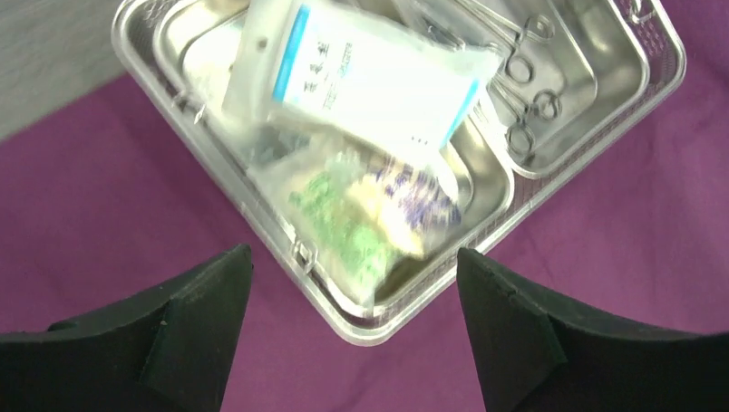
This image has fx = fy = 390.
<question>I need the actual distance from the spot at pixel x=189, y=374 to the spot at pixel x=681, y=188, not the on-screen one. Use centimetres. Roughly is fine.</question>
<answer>47 centimetres</answer>
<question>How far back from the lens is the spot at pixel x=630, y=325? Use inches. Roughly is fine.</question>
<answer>3 inches</answer>
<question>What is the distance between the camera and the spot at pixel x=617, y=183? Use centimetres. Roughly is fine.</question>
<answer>38 centimetres</answer>
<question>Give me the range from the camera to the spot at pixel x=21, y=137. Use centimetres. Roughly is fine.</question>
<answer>26 centimetres</answer>
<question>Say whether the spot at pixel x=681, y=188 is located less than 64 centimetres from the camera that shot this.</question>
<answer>Yep</answer>
